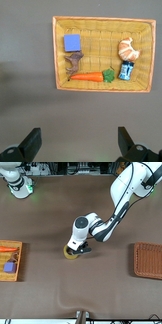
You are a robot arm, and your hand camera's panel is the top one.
The Euclidean distance from the gripper fingertips to the purple cube located at (72, 43) is 40 centimeters.
